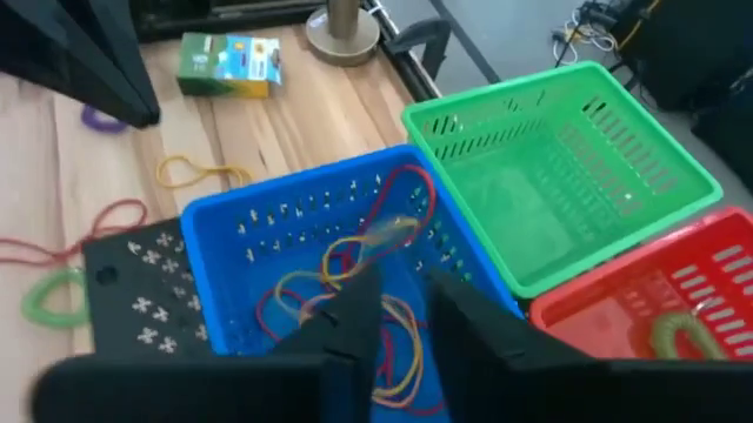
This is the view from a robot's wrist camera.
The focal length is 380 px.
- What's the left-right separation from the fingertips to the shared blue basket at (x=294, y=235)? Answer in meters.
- 0.051 metres left
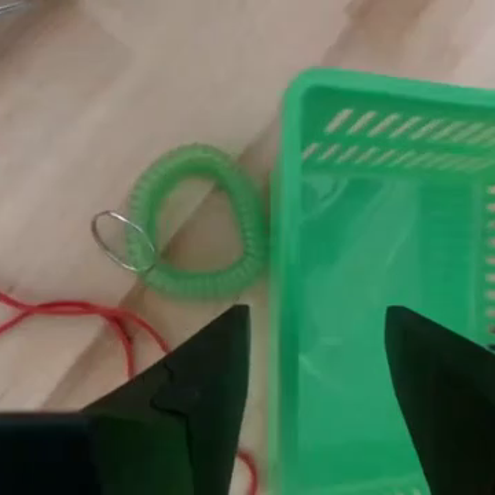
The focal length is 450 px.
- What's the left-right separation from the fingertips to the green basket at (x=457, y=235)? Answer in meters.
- 0.061 metres right
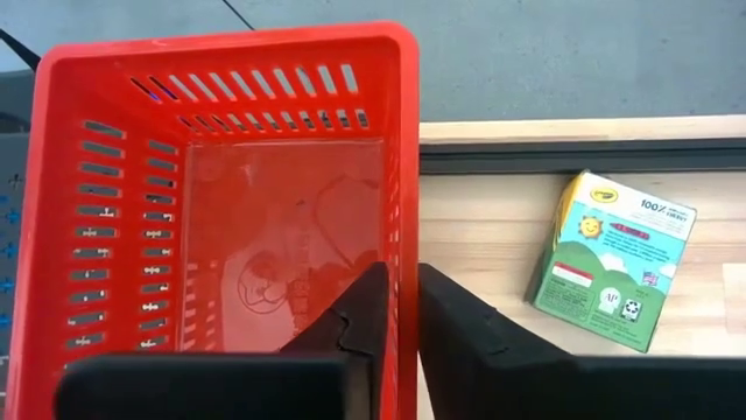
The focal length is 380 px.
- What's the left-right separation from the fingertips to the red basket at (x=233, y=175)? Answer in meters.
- 0.071 metres left
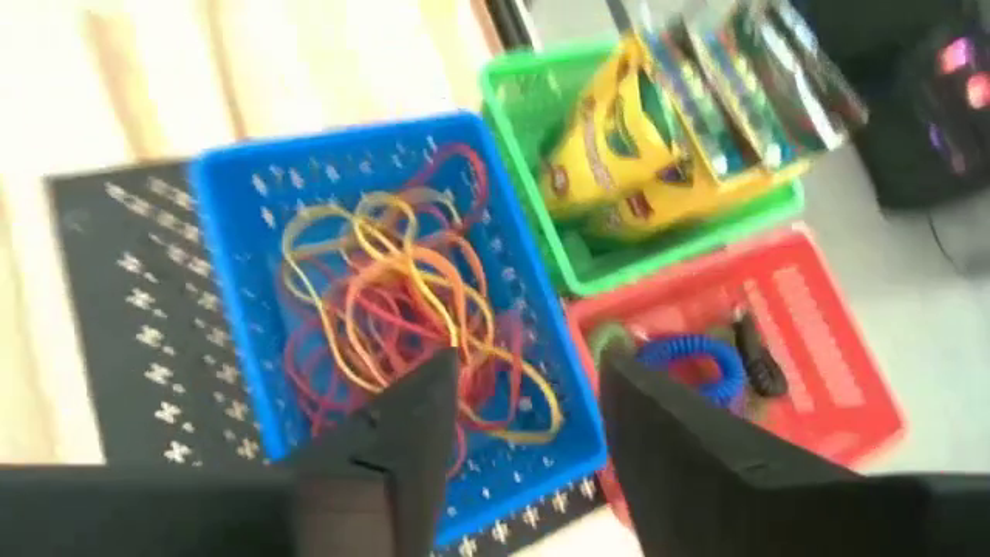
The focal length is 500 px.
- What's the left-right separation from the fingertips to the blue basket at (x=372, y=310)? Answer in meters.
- 0.060 metres left
